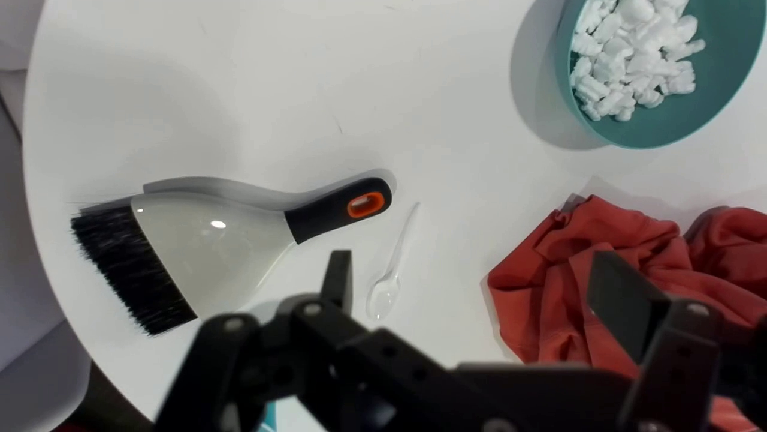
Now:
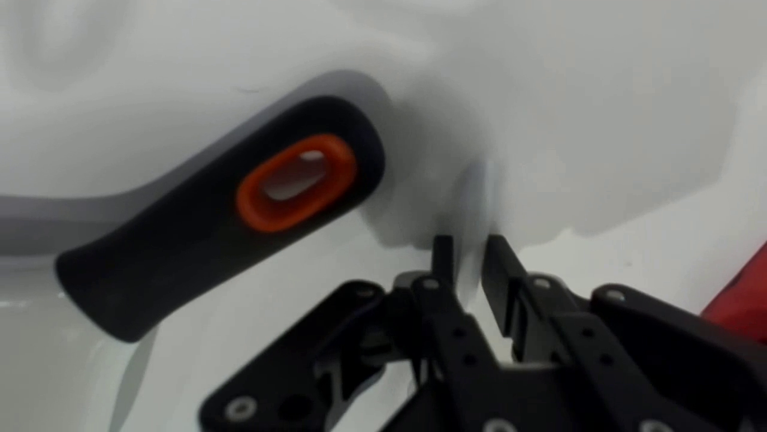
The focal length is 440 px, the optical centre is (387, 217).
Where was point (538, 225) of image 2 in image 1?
[436, 229]
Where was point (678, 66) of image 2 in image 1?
[489, 186]
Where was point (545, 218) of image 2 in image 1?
[439, 227]
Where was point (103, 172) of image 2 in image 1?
[293, 184]
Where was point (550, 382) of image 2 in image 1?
on the gripper
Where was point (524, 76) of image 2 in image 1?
[439, 180]
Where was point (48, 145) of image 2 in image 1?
[279, 173]
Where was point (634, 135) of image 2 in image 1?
[473, 205]
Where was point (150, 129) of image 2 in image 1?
[314, 174]
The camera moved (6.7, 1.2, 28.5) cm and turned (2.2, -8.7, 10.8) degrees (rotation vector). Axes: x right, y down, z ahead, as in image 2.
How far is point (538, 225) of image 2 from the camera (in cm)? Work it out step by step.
Match in image 1: (436, 229)
Lens distortion: small
Without the rotation = (436, 229) rotated by (-2.2, 8.7, -10.8) degrees = (508, 230)
Parallax in x = 508 - 538 = -30 px
Pixels from centre = 508 - 387 = 121 px
Depth = (focal length × move right - pixels from centre × move ahead) / parallax = (440 × 6.7 - 121 × 28.5) / (-30) = (2948 - 3448.5) / (-30) = -500.5 / (-30) = 16.7 cm
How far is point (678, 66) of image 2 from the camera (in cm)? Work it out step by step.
Match in image 1: (489, 186)
Lens distortion: small
Without the rotation = (489, 186) rotated by (-2.2, 8.7, -10.8) degrees = (555, 176)
Parallax in x = 555 - 678 = -123 px
Pixels from centre = 555 - 387 = 168 px
Depth = (focal length × move right - pixels from centre × move ahead) / parallax = (440 × 6.7 - 168 × 28.5) / (-123) = (2948 - 4788) / (-123) = -1840 / (-123) = 15.0 cm
